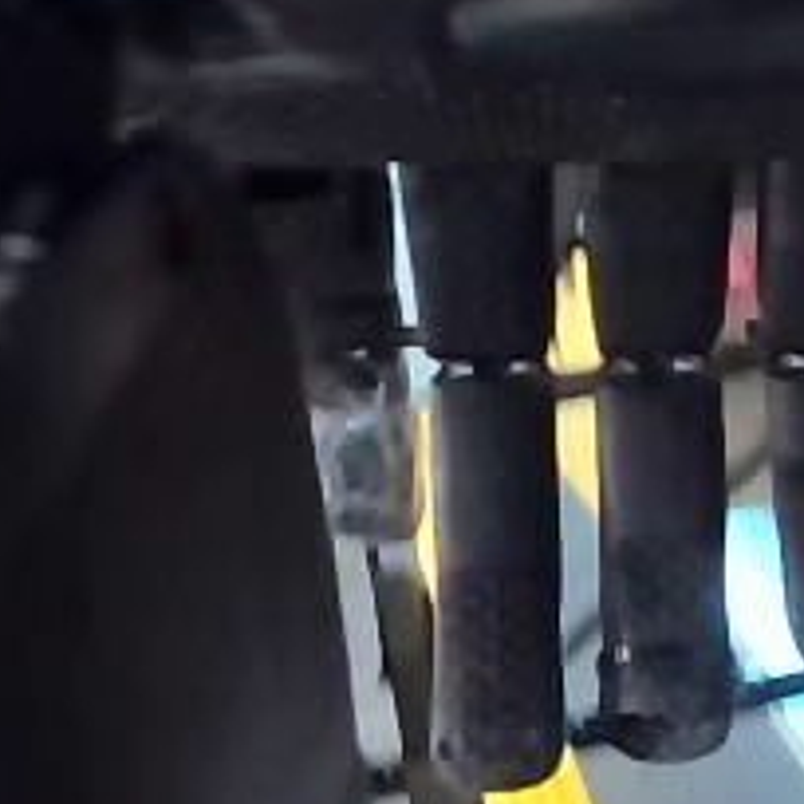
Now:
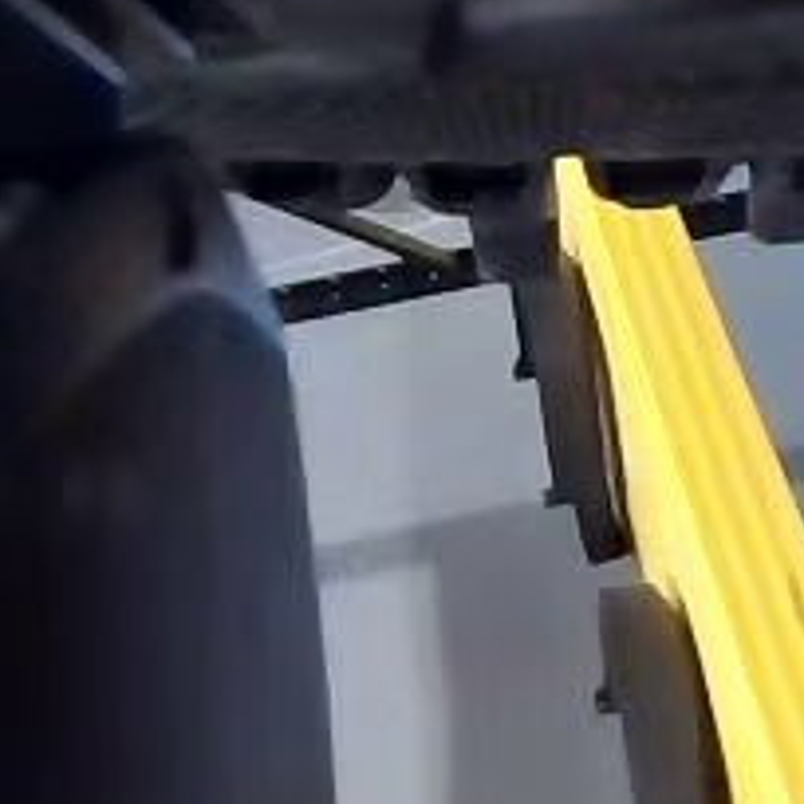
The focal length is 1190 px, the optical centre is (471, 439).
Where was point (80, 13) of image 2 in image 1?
on the gripper
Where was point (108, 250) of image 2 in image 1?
on the gripper
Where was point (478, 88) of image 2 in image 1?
on the gripper
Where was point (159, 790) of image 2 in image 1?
on the gripper
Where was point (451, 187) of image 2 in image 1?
on the gripper
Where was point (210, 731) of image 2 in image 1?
on the gripper
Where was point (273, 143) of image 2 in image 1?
on the gripper
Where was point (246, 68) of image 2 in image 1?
on the gripper
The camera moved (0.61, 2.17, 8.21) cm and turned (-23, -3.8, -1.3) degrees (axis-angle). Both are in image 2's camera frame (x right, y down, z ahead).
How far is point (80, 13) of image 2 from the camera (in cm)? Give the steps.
Same point in image 1: it moves with the camera, so can't triangulate
Depth ≈ 5.8 cm
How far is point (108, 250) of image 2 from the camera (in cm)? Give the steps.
Same point in image 1: it moves with the camera, so can't triangulate
Depth ≈ 5.7 cm
